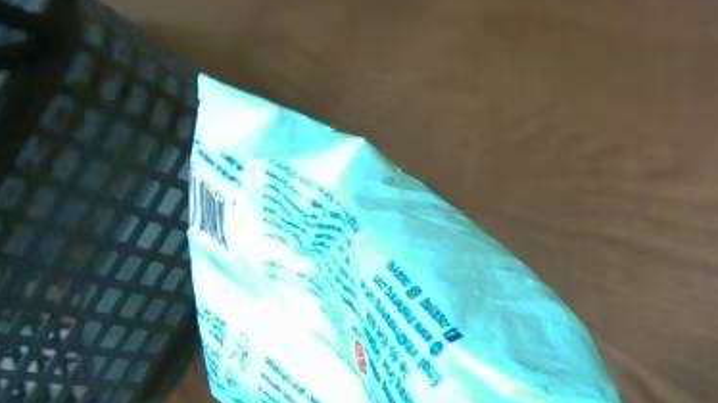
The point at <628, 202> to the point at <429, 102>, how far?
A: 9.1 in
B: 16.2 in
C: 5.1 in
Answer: A
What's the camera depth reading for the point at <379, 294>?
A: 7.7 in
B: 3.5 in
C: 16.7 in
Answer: B
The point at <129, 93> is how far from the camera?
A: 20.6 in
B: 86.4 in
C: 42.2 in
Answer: A
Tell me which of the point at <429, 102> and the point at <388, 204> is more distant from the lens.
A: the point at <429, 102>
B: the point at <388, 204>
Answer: A
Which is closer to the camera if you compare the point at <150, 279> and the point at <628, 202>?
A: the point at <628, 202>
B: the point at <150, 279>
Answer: A
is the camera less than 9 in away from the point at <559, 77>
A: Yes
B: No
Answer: B
